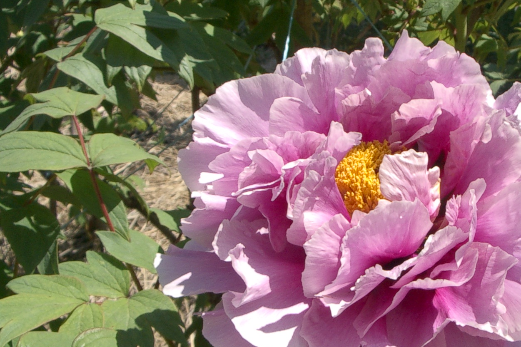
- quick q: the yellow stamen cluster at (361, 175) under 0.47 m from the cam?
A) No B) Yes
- B
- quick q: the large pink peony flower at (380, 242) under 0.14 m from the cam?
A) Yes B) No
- B
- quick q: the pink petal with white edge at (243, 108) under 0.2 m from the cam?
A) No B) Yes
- A
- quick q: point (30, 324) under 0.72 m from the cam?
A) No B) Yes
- B
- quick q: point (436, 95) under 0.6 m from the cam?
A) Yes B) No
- A
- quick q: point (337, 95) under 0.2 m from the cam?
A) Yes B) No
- B
